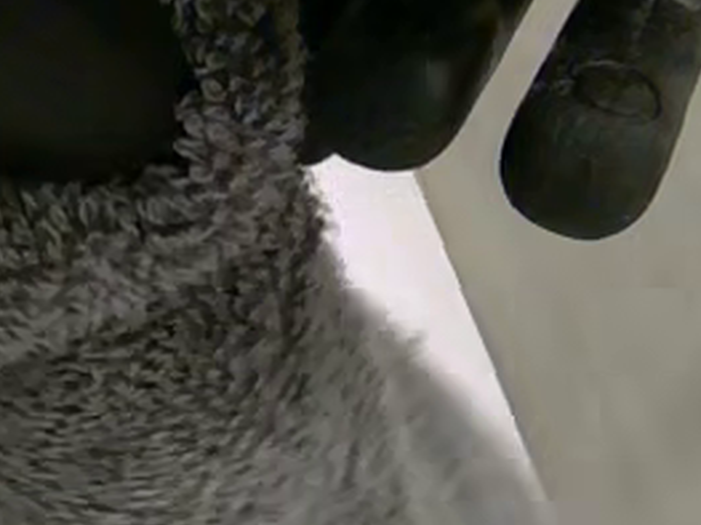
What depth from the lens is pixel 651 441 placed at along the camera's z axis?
0.648m

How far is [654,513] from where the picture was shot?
2.098 feet

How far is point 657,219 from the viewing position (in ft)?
2.214

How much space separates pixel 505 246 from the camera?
71.7 centimetres

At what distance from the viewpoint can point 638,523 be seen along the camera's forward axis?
0.642 metres
